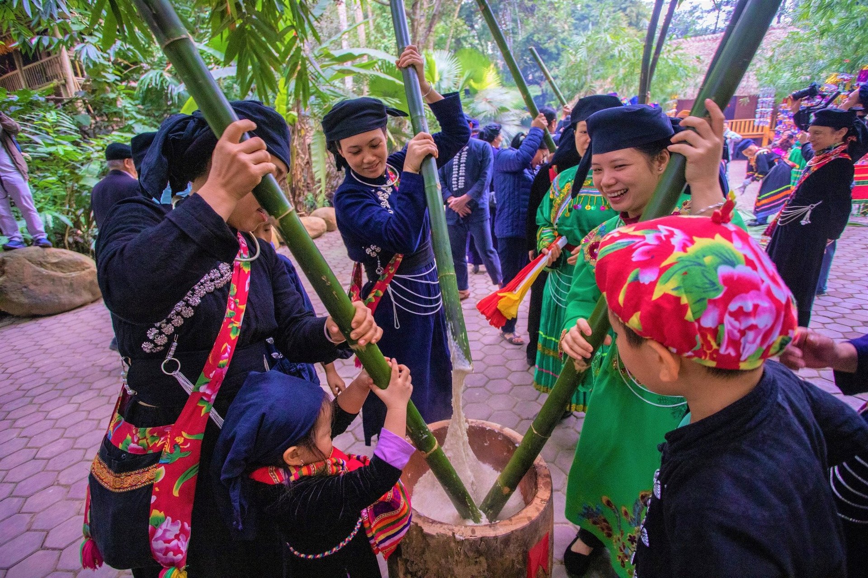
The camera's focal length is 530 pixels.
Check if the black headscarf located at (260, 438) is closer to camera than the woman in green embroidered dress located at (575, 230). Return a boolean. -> true
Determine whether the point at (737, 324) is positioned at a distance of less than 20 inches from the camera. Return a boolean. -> false
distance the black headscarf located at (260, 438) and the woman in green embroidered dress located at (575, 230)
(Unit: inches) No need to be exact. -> Estimated: 52 inches.
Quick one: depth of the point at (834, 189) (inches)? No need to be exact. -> I'd estimate 107 inches.
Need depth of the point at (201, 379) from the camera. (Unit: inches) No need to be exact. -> Depth: 42 inches.
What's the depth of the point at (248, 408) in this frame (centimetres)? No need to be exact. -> The depth is 103 centimetres.
